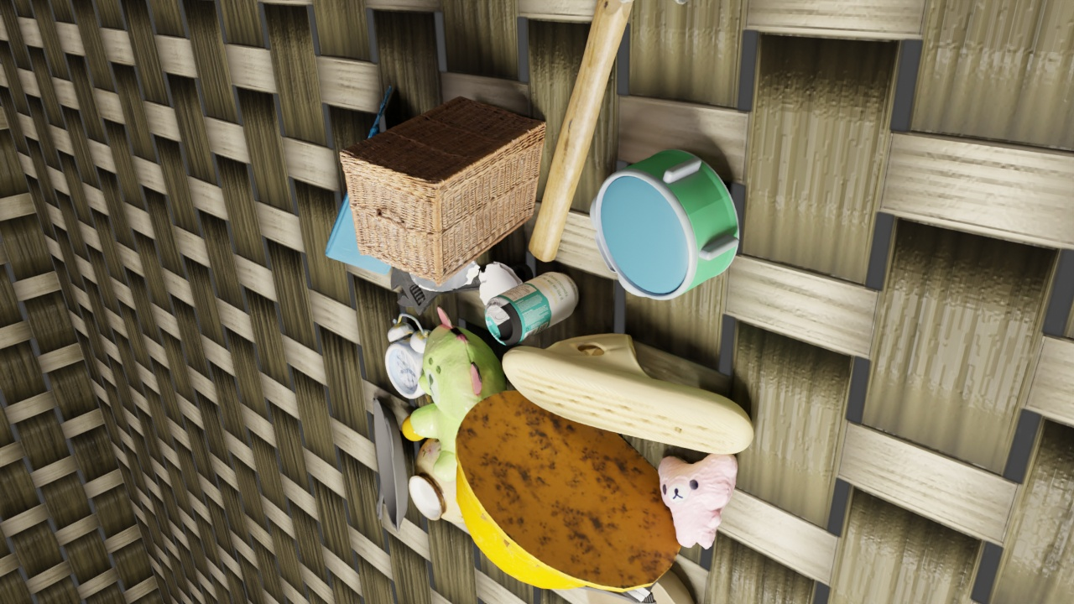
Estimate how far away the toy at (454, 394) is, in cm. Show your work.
Edge pixels: (480, 338), (433, 475)
True span ~ 18.4 cm
Apparent span = sqrt((480 - 433)**2 + (475 - 338)**2) = 145 px
Focal length ~ 770 px
Depth = focal length * true span / apparent span = 770 * 18.4 / 145 = 97.7 cm
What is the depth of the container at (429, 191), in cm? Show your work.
Edge pixels: (342, 169), (539, 169)
True span ~ 19.7 cm
Apparent span = 539 - 342 = 197 px
Depth = focal length * true span / apparent span = 770 * 19.7 / 197 = 77.0 cm
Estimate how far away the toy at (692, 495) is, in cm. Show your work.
Edge pixels: (708, 454), (708, 549)
True span ~ 9.5 cm
Apparent span = 549 - 454 = 95 px
Depth = focal length * true span / apparent span = 770 * 9.5 / 95 = 77.0 cm
